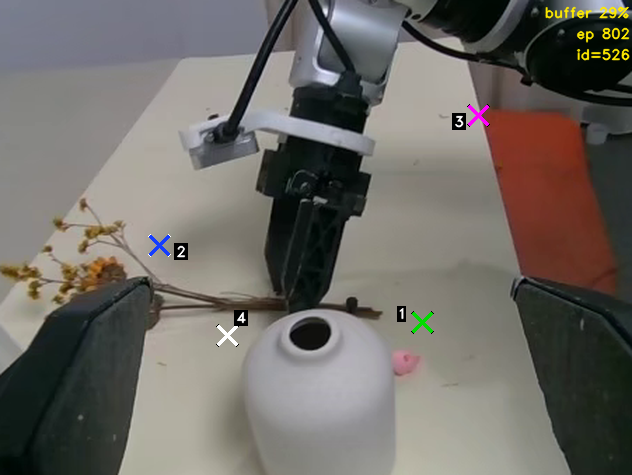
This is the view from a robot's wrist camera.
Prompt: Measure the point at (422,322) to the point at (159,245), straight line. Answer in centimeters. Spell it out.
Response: Twenty-two centimetres

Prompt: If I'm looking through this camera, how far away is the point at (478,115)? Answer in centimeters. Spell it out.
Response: Fifty-six centimetres

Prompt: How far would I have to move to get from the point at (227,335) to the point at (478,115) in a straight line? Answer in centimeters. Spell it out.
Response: Thirty-five centimetres

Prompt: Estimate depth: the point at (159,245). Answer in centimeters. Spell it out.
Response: Forty-four centimetres

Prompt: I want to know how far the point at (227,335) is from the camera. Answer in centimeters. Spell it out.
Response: Thirty-six centimetres

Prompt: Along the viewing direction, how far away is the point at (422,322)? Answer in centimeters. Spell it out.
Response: Thirty-five centimetres

